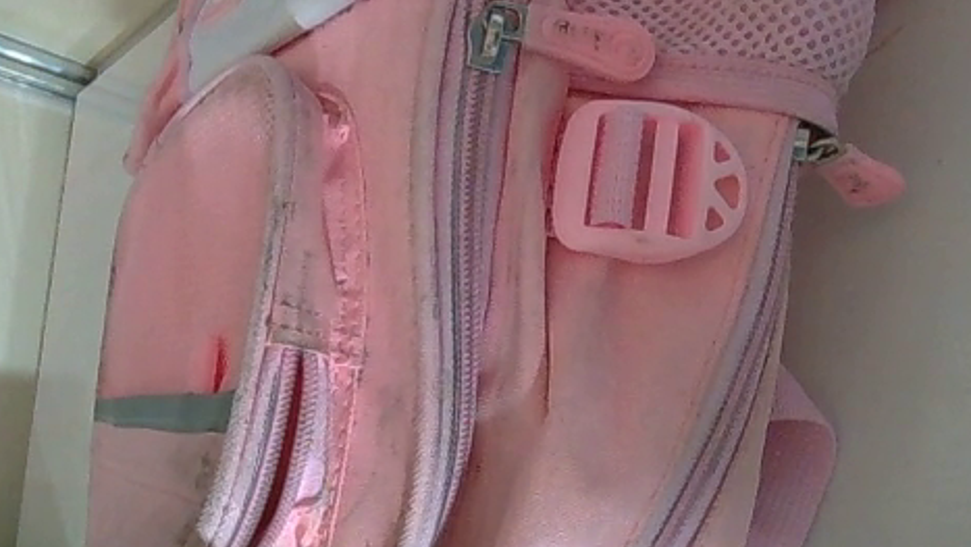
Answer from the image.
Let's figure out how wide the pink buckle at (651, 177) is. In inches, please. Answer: around 1.6 in
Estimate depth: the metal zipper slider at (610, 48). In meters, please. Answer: around 0.174 m
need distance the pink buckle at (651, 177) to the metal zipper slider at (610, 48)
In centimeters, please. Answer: around 3.0 cm
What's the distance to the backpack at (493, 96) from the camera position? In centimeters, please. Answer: around 17.5 cm
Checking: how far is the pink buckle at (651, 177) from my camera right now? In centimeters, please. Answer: around 16.8 cm
